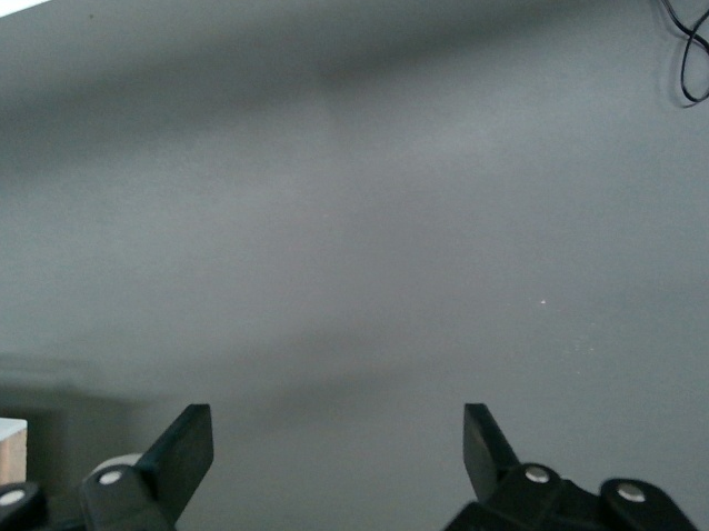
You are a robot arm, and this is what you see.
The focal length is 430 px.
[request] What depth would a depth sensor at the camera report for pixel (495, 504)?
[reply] 9.2 centimeters
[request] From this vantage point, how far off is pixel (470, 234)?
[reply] 51.8 centimeters
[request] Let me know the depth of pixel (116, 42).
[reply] 52.0 centimeters
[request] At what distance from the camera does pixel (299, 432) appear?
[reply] 58.1 centimeters
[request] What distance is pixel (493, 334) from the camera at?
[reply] 53.5 centimeters
